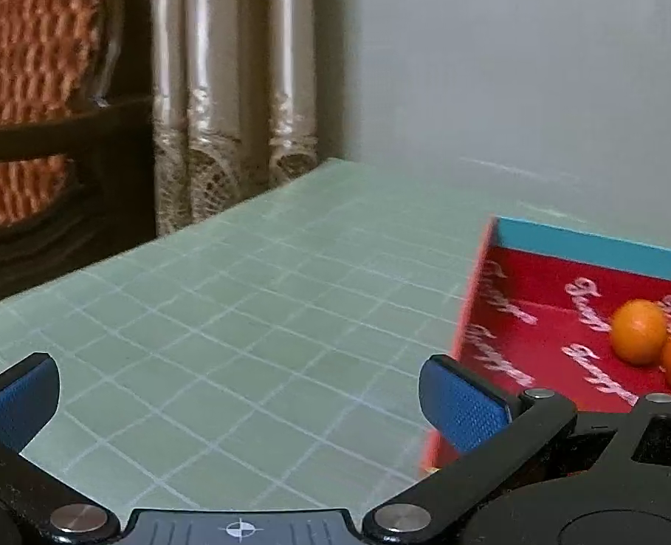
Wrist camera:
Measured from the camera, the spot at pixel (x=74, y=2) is 698 mm away.
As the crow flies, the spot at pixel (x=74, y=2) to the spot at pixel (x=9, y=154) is 312 mm.
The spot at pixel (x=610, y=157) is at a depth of 558 mm.
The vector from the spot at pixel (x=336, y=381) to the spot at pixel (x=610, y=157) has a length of 450 mm.
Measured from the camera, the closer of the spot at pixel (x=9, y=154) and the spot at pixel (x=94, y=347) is the spot at pixel (x=94, y=347).
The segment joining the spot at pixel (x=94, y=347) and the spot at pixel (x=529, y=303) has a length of 279 mm.
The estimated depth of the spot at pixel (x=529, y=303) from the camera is 363 mm.
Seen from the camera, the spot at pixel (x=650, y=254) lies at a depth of 322 mm.
